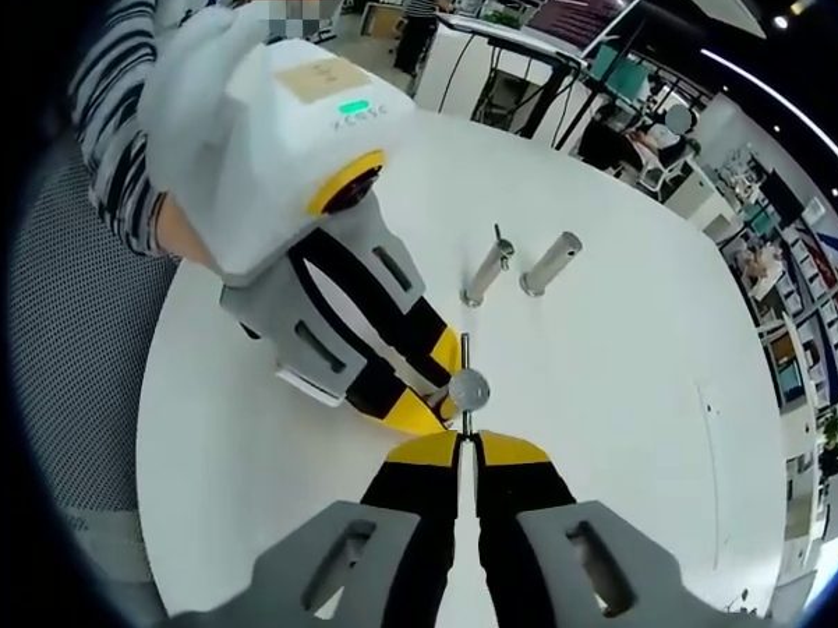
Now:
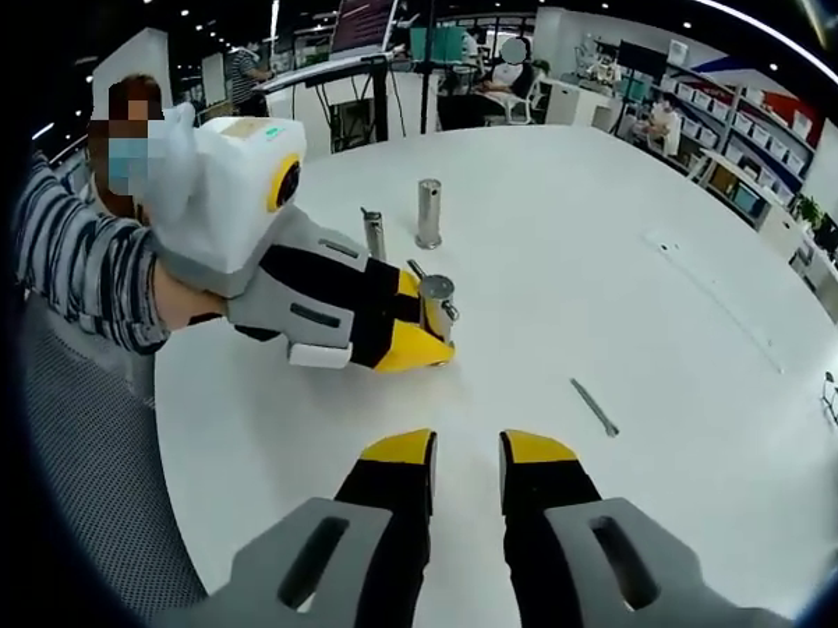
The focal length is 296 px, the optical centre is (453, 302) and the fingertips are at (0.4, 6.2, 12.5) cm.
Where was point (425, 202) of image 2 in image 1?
[555, 252]
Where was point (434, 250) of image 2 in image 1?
[531, 299]
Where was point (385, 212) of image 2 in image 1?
[514, 246]
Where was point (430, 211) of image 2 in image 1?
[554, 262]
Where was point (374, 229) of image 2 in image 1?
[502, 262]
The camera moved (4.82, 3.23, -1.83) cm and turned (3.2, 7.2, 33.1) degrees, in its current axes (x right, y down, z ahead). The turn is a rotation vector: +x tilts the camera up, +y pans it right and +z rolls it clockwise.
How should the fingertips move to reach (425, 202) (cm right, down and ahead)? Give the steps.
In image 1: (555, 252)
Lens distortion: too large to triangulate
Depth ≈ 24.8 cm
Right of the camera ≈ -2.5 cm
Down from the camera ≈ -8.7 cm
From the fingertips = (right, down, depth) - fingertips = (-2.5, -8.7, 24.8) - (0.4, 6.2, 12.5) = (-2.9, -14.9, 12.3) cm
Between the fingers? no
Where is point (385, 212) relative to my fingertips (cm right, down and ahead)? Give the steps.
In image 1: (514, 246)
Lens distortion: too large to triangulate
Depth ≈ 32.2 cm
Right of the camera ≈ -7.8 cm
Down from the camera ≈ -10.3 cm
From the fingertips = (right, down, depth) - fingertips = (-7.8, -10.3, 32.2) - (0.4, 6.2, 12.5) = (-8.2, -16.5, 19.7) cm
Between the fingers? no
